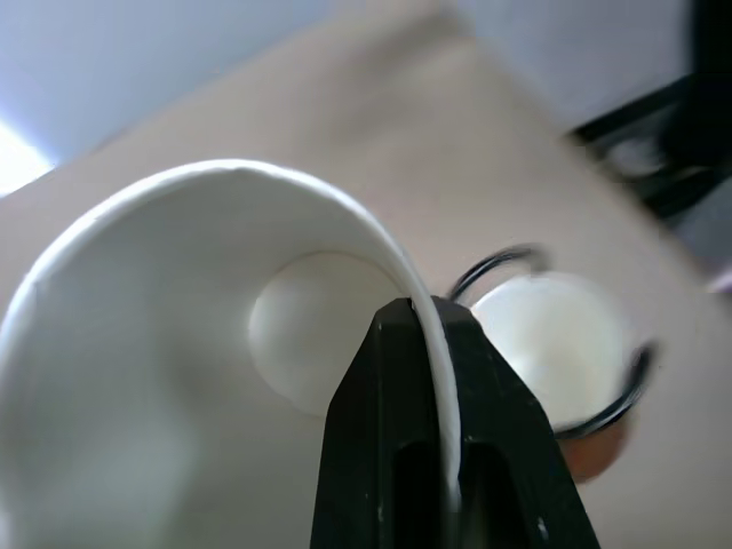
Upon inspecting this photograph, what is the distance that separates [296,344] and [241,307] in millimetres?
19

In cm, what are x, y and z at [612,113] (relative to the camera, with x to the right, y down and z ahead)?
(51.7, -34.2, 93.7)

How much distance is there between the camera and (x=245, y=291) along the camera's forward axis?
0.414 feet

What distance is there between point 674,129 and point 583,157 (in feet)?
2.337

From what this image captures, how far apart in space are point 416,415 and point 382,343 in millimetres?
13

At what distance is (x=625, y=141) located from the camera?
3.104 ft

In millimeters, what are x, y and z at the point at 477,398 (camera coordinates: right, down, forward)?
(15, 16, 61)

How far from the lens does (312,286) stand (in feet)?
0.417

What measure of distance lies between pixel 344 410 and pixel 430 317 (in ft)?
0.063

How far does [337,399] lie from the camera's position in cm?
6.4

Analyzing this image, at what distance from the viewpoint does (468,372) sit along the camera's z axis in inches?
2.50

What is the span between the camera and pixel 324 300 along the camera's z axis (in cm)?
12.7

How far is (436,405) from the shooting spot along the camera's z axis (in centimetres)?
6.2

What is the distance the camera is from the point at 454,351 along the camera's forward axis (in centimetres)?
6.6

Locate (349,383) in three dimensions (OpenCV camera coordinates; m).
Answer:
(-0.002, 0.016, 0.065)

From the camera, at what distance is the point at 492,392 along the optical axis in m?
0.061
